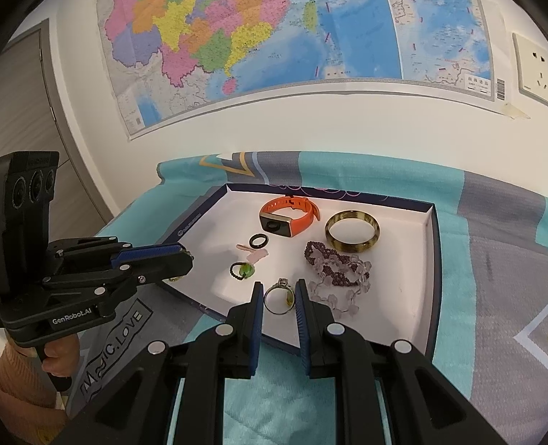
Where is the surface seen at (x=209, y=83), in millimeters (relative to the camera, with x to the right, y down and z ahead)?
(-122, -263, 345)

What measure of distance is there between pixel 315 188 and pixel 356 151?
0.329 feet

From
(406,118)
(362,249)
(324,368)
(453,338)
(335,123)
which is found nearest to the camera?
(324,368)

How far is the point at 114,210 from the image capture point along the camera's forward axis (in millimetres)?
1202

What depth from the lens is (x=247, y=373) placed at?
6.4 cm

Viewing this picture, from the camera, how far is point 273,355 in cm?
15.4

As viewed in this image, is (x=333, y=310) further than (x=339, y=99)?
No

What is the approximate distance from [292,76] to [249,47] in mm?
90

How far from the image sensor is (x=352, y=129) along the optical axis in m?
0.285

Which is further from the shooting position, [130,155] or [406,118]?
[130,155]

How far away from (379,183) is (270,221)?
0.167m

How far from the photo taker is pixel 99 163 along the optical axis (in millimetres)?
949

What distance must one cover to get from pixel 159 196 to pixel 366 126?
0.446 m

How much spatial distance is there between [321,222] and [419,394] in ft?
0.746

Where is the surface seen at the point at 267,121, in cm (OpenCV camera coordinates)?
(-1.1, -17.1, 34.8)

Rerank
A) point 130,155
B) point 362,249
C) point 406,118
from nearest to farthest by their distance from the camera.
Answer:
point 362,249, point 406,118, point 130,155

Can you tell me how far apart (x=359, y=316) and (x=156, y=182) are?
73.3 cm

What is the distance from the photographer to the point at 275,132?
0.353 m

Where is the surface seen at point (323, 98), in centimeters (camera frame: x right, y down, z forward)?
(7.0, -17.9, 27.7)

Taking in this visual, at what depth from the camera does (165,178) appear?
1.832ft

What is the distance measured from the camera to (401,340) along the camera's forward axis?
0.208 ft

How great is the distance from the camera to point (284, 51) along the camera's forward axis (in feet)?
0.826

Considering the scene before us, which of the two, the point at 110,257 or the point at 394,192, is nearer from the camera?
the point at 110,257
